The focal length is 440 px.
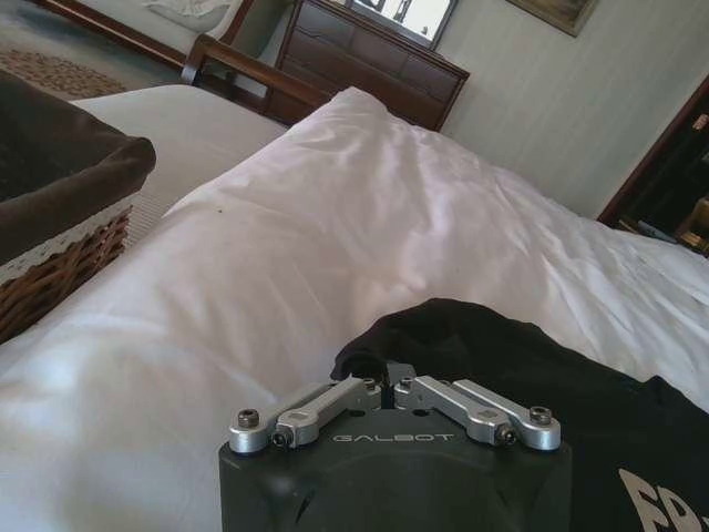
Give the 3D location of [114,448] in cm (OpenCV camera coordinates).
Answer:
(-8.3, 6.1, 14.9)

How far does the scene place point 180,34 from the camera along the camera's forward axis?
8.082ft

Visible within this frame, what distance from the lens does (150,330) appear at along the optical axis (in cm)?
19.4

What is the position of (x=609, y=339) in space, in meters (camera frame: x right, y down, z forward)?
(0.320, 0.086, 0.548)

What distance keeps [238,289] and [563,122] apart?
3.55 meters

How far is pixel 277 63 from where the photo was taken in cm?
274.1

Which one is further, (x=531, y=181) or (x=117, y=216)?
(x=531, y=181)

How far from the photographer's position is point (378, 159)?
29.94 inches

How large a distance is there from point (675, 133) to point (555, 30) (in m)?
1.13

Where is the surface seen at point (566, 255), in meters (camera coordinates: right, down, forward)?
(0.390, -0.030, 0.808)

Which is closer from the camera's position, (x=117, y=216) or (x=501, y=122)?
(x=117, y=216)

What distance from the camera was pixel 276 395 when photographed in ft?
0.71

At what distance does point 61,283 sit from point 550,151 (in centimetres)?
358.0

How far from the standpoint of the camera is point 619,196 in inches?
130.39

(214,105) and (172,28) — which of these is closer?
(214,105)

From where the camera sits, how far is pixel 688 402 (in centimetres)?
45.8

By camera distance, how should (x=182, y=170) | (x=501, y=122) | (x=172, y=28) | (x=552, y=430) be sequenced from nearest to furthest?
(x=552, y=430) < (x=182, y=170) < (x=172, y=28) < (x=501, y=122)

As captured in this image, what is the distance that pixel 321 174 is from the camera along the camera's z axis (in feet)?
1.69

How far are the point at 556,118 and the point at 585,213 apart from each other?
2.674 feet

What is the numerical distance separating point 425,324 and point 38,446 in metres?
0.26

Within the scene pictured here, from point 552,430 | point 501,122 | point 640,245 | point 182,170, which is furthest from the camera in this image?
point 501,122

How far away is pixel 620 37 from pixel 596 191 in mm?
1076

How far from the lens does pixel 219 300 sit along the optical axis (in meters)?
0.23
